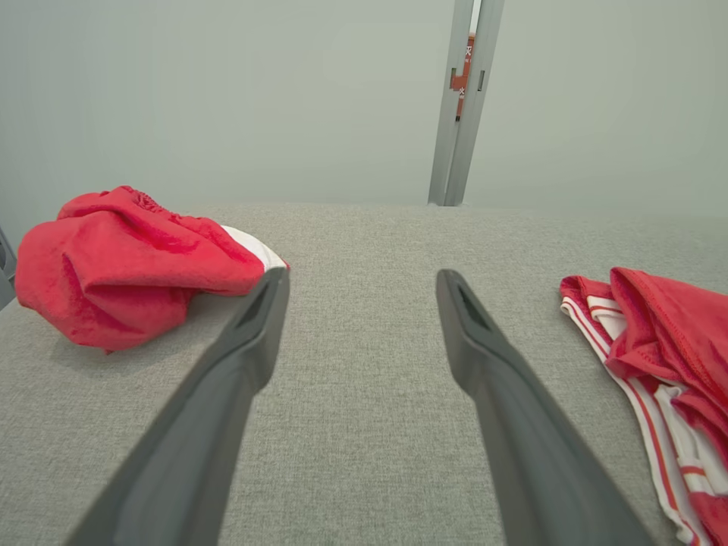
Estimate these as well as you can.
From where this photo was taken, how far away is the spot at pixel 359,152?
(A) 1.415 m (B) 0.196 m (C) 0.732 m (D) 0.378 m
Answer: (C) 0.732 m
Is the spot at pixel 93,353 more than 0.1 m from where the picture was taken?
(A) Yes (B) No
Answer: (A) Yes
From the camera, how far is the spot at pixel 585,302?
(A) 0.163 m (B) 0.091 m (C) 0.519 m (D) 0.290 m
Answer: (D) 0.290 m
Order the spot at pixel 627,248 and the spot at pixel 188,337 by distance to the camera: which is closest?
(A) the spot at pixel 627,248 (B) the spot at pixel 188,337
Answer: (B) the spot at pixel 188,337
